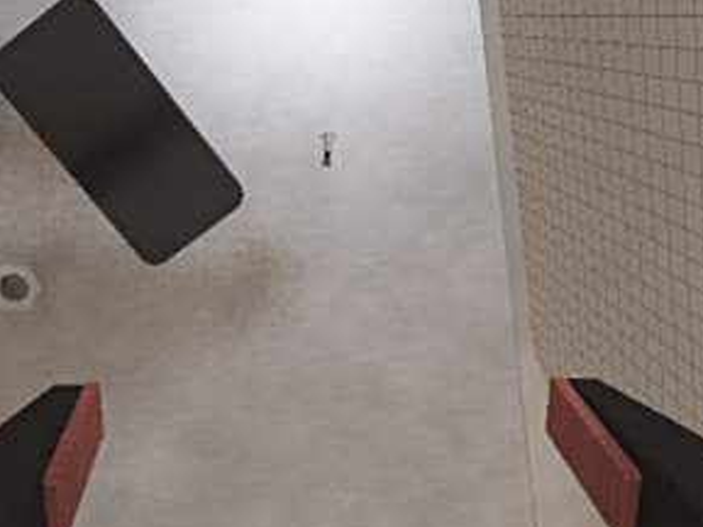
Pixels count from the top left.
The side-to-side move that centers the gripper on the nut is 149 millimeters left.
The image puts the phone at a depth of 397 millimeters.
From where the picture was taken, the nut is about 415 millimeters away.
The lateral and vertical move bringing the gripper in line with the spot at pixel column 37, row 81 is 125 millimeters left and 23 millimeters up.
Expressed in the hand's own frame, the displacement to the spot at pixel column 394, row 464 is 72 millimeters right, 210 millimeters down and 287 millimeters forward.
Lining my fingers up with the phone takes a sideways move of 86 millimeters left.
